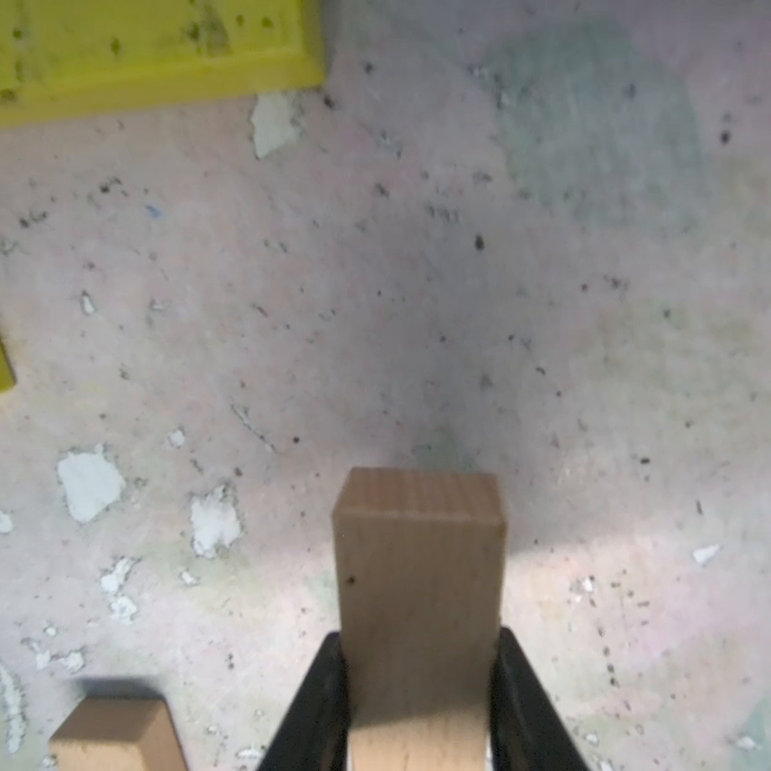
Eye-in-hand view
1. From the end effector's own viewpoint, up or down to point at the tan plank at (419, 554)?
To aim directly at the tan plank at (419, 554), the end effector must shift, in its own camera frame, up.
